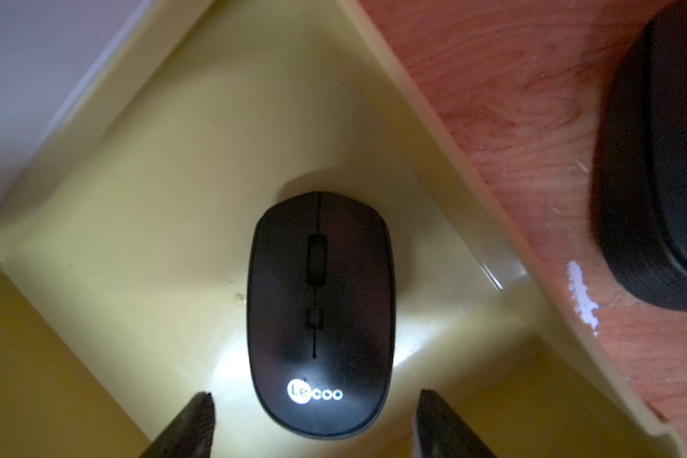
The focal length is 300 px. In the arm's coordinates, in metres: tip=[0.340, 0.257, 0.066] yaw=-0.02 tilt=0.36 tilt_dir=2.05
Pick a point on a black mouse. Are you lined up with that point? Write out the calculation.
Black mouse: at (321, 315)
Where the gripper would land: (325, 390)
Gap right in the picture ~ -0.002 m
Gap up in the picture ~ 0.024 m
Picture right, in the arm's axes = (cos(yaw), sin(yaw)) = (cos(-0.02), sin(-0.02)) = (1.000, -0.020)
Picture up, in the arm's axes = (-sin(yaw), cos(yaw)) = (0.020, 1.000)
Move = gap right * picture right + gap up * picture up = -0.002 * (1.000, -0.020) + 0.024 * (0.020, 1.000) = (-0.002, 0.024) m
Target = tip + move = (0.340, 0.257) + (-0.002, 0.024) = (0.338, 0.281) m
Distance to move = sqrt((-0.002)**2 + 0.024**2) = 0.024 m
Lined up (within 0.02 m)? 0.024 >= 0.02, so no
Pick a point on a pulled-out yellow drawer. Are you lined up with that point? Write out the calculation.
Pulled-out yellow drawer: at (122, 264)
Where the gripper would land: (325, 390)
Gap right in the picture ~ -0.110 m
Gap up in the picture ~ 0.030 m
Picture right, in the arm's axes = (cos(yaw), sin(yaw)) = (cos(-0.02), sin(-0.02)) = (1.000, -0.020)
Picture up, in the arm's axes = (-sin(yaw), cos(yaw)) = (0.020, 1.000)
Move = gap right * picture right + gap up * picture up = -0.110 * (1.000, -0.020) + 0.030 * (0.020, 1.000) = (-0.109, 0.032) m
Target = tip + move = (0.340, 0.257) + (-0.109, 0.032) = (0.231, 0.289) m
Distance to move = sqrt((-0.109)**2 + 0.032**2) = 0.114 m
Lined up (within 0.02 m)? 0.114 >= 0.02, so no
